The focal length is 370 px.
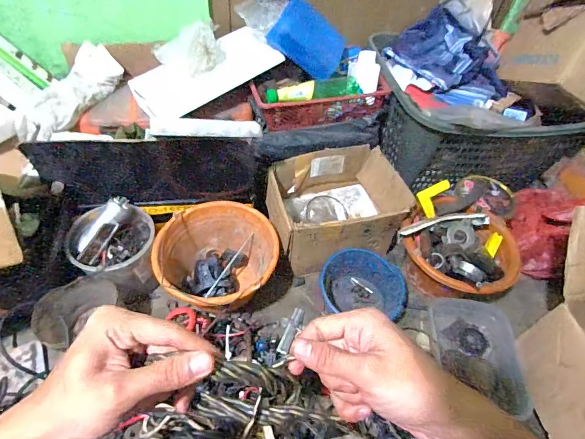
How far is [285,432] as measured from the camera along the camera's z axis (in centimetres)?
65.6

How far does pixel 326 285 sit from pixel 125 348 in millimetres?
698

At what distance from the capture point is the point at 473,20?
0.982m

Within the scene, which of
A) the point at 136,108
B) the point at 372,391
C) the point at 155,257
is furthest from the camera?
the point at 136,108

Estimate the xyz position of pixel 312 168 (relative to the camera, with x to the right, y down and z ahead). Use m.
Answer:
(0.050, -0.129, 0.934)

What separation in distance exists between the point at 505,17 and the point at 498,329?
906 mm

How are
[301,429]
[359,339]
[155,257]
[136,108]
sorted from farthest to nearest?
1. [136,108]
2. [155,257]
3. [301,429]
4. [359,339]

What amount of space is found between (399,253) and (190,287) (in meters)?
0.557

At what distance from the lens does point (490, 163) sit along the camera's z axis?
0.964 meters

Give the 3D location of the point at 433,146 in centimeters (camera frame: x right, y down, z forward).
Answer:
(34.4, -17.7, 90.1)

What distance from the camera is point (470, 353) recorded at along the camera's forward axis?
848mm

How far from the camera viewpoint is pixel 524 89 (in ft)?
3.097

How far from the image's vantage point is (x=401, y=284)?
899mm

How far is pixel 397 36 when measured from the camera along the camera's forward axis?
40.83 inches

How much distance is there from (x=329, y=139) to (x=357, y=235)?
10.01 inches

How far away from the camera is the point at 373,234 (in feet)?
2.853

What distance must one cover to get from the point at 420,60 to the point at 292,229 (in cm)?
61.8

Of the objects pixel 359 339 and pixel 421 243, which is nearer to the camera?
pixel 359 339

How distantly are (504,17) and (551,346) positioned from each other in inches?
37.00

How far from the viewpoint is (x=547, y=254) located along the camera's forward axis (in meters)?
0.947

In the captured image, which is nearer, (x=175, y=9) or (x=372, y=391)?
(x=372, y=391)

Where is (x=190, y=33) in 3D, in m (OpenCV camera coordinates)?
(-0.213, -0.389, 0.773)

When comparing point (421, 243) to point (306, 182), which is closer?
point (421, 243)
